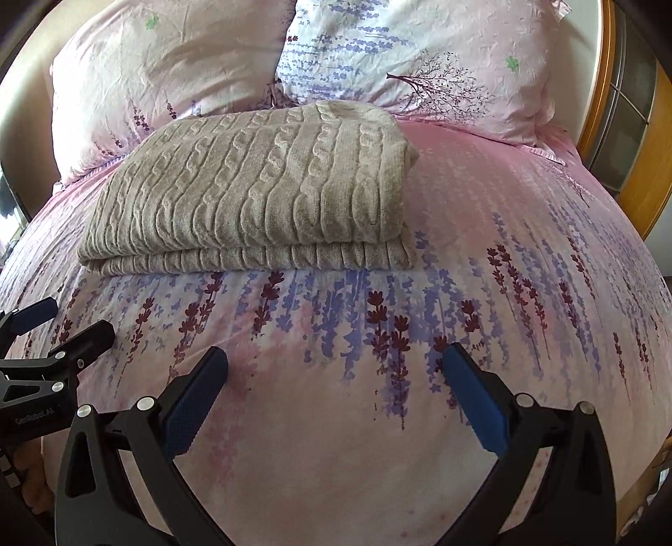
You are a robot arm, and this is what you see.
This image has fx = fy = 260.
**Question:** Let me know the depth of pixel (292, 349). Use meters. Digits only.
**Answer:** 0.122

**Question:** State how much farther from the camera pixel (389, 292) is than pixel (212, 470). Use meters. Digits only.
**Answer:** 0.059

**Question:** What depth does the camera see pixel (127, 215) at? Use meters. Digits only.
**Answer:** 0.124

